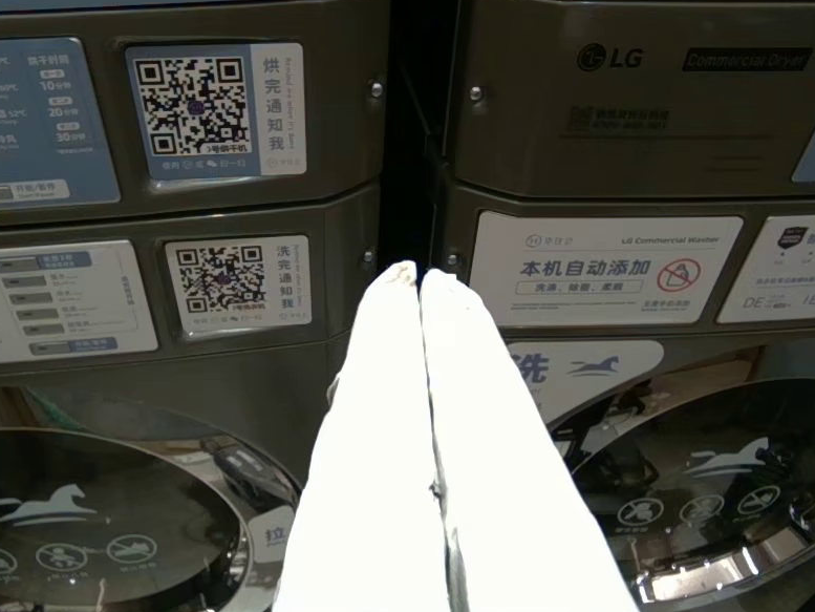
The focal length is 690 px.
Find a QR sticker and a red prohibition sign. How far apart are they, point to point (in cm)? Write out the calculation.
QR sticker: pixel (193, 86), depth: about 40.6 cm
Red prohibition sign: pixel (678, 275), depth: about 53.9 cm
Difference across the image: about 36.6 cm
Depth difference = 53.9 - 40.6 = 13.3 cm
Total distance = sqrt(difference across the image^2 + depth difference^2) = sqrt(36.6^2 + 13.3^2) = 38.9 cm
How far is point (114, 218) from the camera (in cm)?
46.2
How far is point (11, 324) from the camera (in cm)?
50.6
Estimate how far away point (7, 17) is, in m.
0.36
